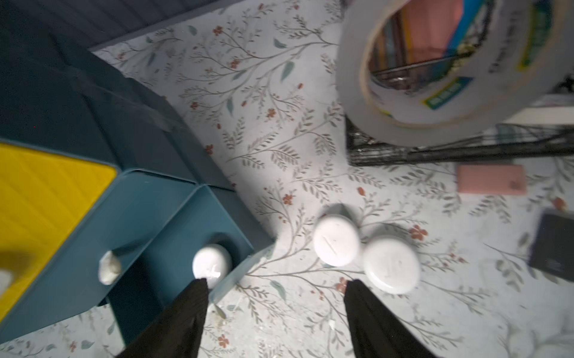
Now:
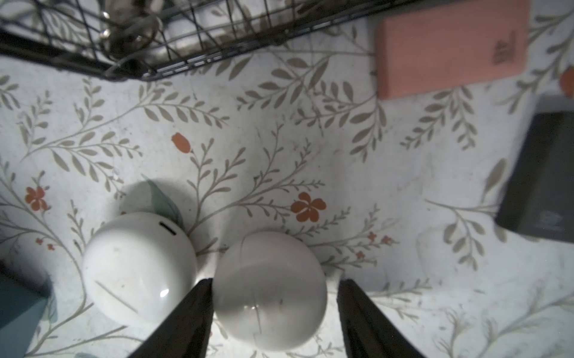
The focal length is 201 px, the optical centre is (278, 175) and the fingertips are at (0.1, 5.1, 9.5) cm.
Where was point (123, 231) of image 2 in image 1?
[338, 218]
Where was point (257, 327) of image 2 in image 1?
[387, 274]
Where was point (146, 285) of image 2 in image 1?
[346, 243]
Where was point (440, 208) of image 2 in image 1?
[492, 250]
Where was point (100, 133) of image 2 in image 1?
[326, 180]
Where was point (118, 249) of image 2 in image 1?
[338, 224]
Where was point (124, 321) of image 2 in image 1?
[327, 258]
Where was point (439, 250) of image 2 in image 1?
[494, 273]
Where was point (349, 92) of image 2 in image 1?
[443, 187]
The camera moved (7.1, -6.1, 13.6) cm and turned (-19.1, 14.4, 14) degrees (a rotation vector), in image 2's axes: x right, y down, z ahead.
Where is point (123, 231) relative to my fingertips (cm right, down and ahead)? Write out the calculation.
In image 1: (338, 218)
Lens distortion: small
With the camera's turn undone = (338, 218) rotated by (19.1, -14.4, -14) degrees = (286, 141)
Disparity in x = 286 − 123 = 163 px
Pixels from centre = 286 − 278 = 8 px
Depth = (focal length × move right − pixels from centre × move ahead) / disparity = (201 × 7.1 − 8 × 13.6) / 163 = (1427.1 − 108.8) / 163 = 1318.3 / 163 = 8.1 cm
Right of the camera ≈ -6.3 cm
Down from the camera ≈ 2.1 cm
Offset = (right, down, depth) − fingertips = (-6.3, 2.1, 8.1) − (0.1, 5.1, 9.5) = (-6.4, -3.0, -1.4) cm
Between the fingers? no
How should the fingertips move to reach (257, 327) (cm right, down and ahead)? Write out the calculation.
In image 1: (387, 274)
Lens distortion: small
With the camera's turn undone = (387, 274) rotated by (19.1, -14.4, -14) degrees = (332, 177)
Disparity in y = 177 − 327 = -150 px
Pixels from centre = 177 − 175 = 2 px
Depth = (focal length × move down − pixels from centre × move ahead) / disparity = (201 × (-6.1) − 2 × 13.6) / (-150) = (-1226.1 − 27.2) / (-150) = -1253.3 / (-150) = 8.4 cm
Right of the camera ≈ -0.9 cm
Down from the camera ≈ 5.9 cm
Offset = (right, down, depth) − fingertips = (-0.9, 5.9, 8.4) − (0.1, 5.1, 9.5) = (-1.0, 0.8, -1.1) cm
Between the fingers? yes
